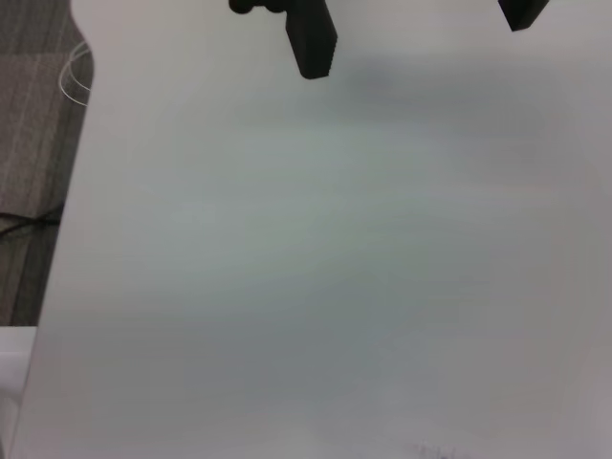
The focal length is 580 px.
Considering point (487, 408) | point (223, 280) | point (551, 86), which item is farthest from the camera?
point (551, 86)

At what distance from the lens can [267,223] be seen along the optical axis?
26.5 centimetres

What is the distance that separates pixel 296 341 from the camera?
23.8 centimetres

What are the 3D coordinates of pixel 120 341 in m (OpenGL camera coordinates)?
(-0.080, -0.046, -0.244)

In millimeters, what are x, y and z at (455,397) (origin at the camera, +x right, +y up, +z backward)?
(55, -64, -224)

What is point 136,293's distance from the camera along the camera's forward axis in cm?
25.4

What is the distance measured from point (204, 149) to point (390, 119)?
0.305 feet

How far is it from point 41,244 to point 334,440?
0.70 m

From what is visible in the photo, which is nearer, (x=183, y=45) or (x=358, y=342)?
(x=358, y=342)

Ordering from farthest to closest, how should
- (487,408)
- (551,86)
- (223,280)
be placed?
(551,86) > (223,280) > (487,408)

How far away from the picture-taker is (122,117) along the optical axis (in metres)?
0.30

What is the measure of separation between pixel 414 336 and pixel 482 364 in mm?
28

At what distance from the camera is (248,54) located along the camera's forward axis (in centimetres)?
31.1

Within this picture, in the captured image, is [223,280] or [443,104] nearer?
[223,280]

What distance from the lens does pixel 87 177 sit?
28.3 centimetres

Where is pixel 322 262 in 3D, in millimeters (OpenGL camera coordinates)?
(4, -14, -254)

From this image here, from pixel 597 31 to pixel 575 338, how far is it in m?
0.17

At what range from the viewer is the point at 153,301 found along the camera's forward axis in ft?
0.82

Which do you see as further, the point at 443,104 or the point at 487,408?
the point at 443,104

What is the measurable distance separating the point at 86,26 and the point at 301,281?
0.20 meters

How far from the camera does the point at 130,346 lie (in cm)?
24.3

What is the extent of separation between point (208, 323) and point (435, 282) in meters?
0.10

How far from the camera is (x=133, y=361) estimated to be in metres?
0.24
